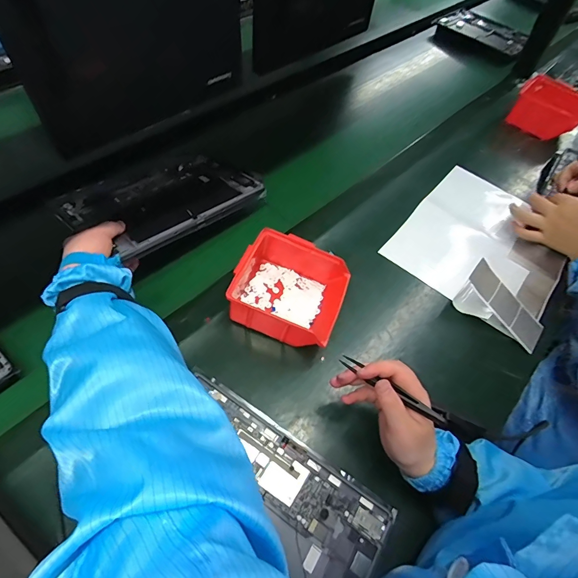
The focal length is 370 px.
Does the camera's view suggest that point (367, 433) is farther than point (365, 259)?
No

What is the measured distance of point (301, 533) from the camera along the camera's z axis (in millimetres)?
349

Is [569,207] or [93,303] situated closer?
[93,303]

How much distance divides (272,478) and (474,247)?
0.472 m

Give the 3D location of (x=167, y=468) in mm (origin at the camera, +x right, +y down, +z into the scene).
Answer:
(-71, 104, 213)

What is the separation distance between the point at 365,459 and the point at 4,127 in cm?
89.6

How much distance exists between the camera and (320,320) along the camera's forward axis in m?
0.485

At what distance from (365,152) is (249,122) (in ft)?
0.921

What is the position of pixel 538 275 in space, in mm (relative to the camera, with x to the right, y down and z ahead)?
(396, -21, 583)

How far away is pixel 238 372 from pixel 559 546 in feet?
1.078

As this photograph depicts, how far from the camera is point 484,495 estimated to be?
341 mm

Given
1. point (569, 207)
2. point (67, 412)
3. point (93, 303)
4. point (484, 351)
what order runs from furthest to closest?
1. point (569, 207)
2. point (484, 351)
3. point (93, 303)
4. point (67, 412)

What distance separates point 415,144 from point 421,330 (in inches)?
15.86

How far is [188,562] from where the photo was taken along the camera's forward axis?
0.548ft

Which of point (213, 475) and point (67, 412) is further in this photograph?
point (67, 412)

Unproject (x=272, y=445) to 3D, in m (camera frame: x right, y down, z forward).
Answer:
(-0.018, 0.165, 0.386)

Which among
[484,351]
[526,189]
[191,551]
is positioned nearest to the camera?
[191,551]

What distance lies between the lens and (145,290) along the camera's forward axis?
507 millimetres

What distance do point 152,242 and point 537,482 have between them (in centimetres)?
48.8

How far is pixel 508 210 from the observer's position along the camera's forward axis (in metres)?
0.617

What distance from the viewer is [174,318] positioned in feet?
1.679

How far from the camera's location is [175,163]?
0.601 m

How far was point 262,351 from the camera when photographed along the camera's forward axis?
473mm
